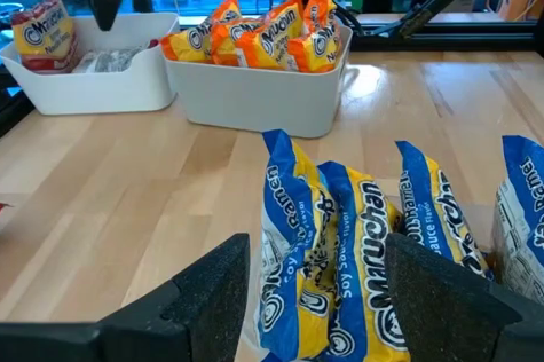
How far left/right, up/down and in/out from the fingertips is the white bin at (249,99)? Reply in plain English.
Should be 46 mm left, 4 mm up and 305 mm forward.
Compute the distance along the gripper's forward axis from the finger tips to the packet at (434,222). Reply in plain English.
76 mm forward.
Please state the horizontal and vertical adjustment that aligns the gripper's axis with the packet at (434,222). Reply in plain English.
To line the gripper up with the packet at (434,222) in its own frame, it should move 68 mm right and 29 mm down.
